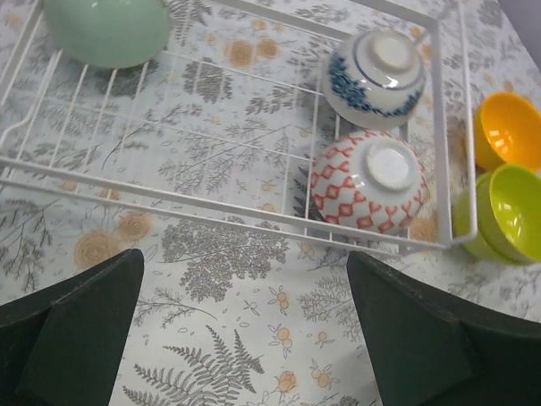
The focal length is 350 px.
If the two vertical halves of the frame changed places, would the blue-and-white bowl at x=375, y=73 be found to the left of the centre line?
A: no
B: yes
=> B
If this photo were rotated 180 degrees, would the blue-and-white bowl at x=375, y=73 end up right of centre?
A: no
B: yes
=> A
